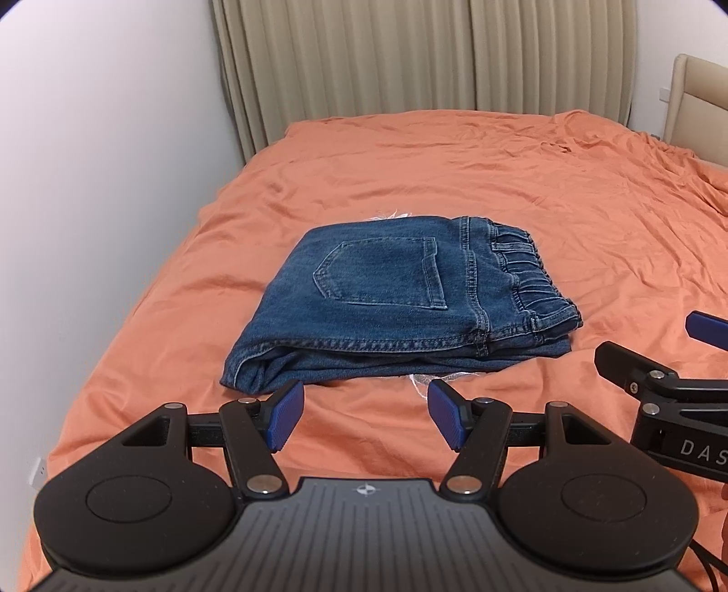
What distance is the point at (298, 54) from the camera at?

It's 138 cm away.

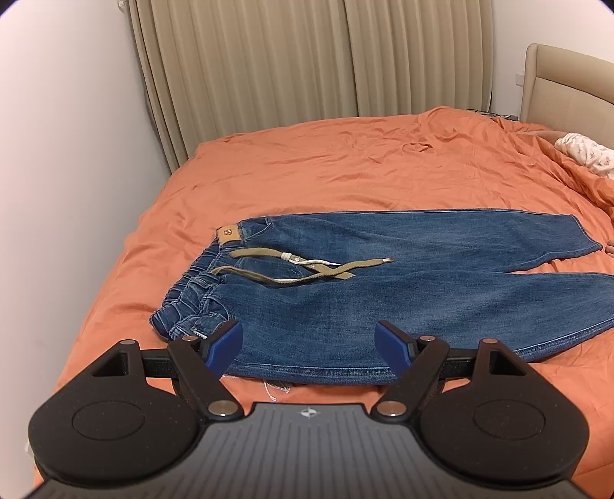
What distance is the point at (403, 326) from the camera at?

It's 36 cm away.

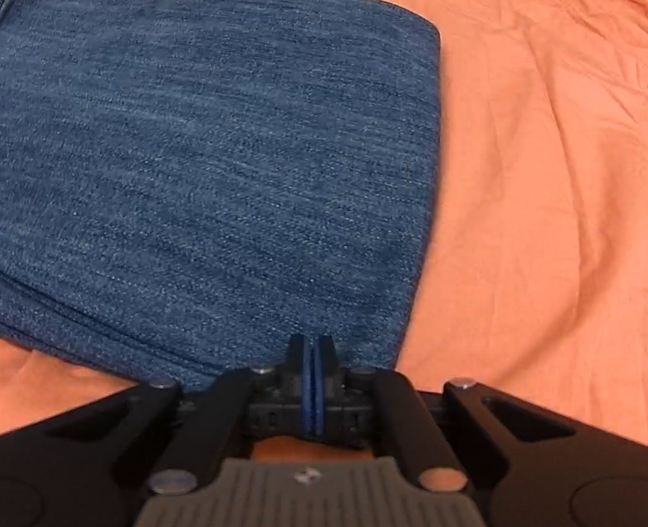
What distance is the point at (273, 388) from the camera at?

It's 10 cm away.

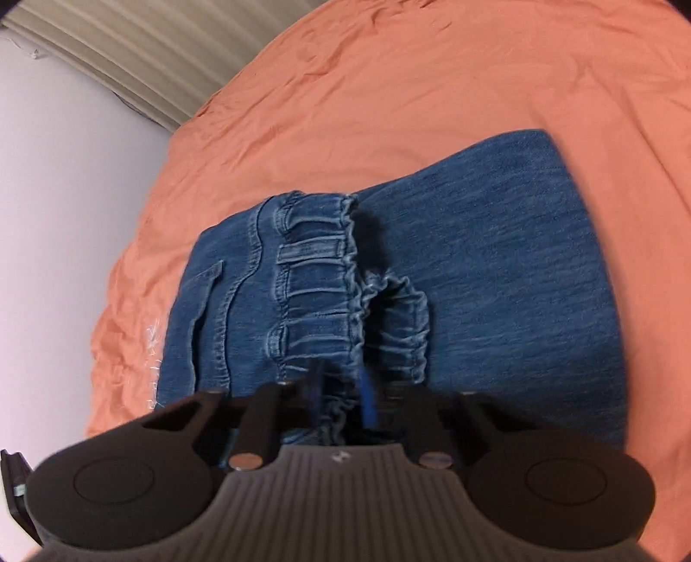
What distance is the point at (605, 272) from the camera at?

It's 12 cm away.

